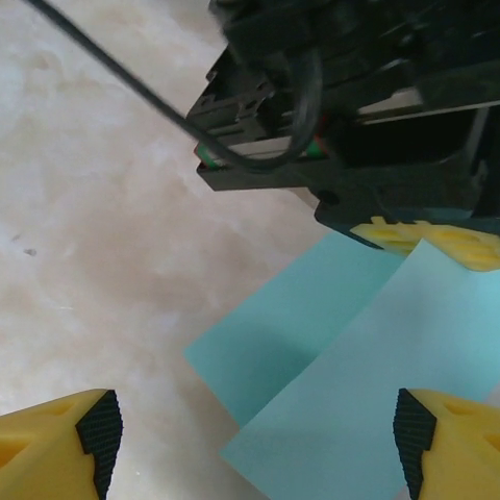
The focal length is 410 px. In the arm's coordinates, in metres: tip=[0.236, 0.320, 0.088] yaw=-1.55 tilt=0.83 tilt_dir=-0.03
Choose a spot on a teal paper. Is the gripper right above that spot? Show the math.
Teal paper: pixel (261, 346)
Going straight down, the gripper lands at: (247, 413)
Gap right in the image ≈ 0.006 m
Gap up in the image ≈ 0.027 m
Image right, in the arm's axes = (cos(yaw), sin(yaw)) = (cos(-1.55), sin(-1.55)) = (0.021, -1.000)
Image up, in the arm's axes = (-sin(yaw), cos(yaw)) = (1.000, 0.021)
Move = gap right · image right + gap up · image up = 0.006 · (0.021, -1.000) + 0.027 · (1.000, 0.021) = (0.027, -0.005) m
Target = tip + move = (0.236, 0.320) + (0.027, -0.005) = (0.263, 0.315) m
Length of the move = √(0.027² + (-0.005)²) = 0.027 m
Lined up (within 0.02 m)? 0.027 ≥ 0.02, so no
